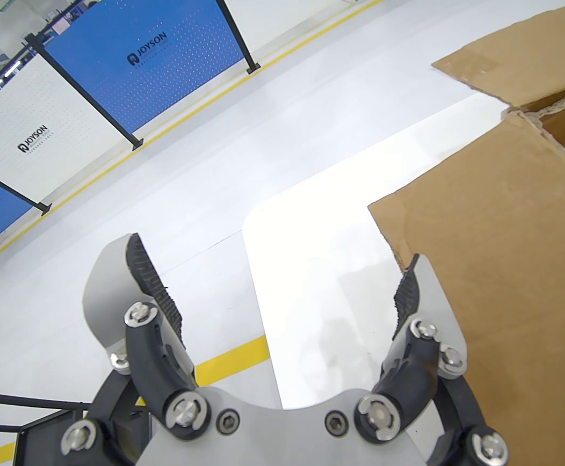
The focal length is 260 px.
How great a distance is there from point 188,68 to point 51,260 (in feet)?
6.75

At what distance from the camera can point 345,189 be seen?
0.44m

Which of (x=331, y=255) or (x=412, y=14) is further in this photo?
(x=412, y=14)

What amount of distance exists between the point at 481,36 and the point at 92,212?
313.6 cm

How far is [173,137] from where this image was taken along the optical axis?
235.3 cm

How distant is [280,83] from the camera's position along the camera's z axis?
2109mm

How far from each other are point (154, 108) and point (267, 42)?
123.2 centimetres

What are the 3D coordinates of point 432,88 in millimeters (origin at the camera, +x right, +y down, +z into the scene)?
(825, -794, 1408)

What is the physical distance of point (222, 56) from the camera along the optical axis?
7.702 ft

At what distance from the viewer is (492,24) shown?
1.54m

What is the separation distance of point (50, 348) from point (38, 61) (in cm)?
226.7

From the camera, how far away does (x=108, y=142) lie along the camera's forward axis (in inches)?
101.33

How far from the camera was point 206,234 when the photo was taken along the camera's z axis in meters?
1.46

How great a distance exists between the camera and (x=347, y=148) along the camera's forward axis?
139.2 cm

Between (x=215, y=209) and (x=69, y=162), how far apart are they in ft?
7.15

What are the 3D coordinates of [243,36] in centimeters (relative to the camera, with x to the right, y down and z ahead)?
(-34.6, -175.2, 228.7)

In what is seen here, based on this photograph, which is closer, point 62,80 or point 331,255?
point 331,255

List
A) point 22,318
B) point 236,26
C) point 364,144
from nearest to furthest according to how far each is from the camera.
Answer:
point 364,144 < point 22,318 < point 236,26

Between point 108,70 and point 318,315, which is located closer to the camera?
point 318,315

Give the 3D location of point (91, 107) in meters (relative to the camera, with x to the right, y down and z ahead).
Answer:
(-1.777, -1.173, 2.318)

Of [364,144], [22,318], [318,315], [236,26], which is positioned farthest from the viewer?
[236,26]

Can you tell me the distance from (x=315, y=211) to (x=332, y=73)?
1.87 metres

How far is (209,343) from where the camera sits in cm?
108.2
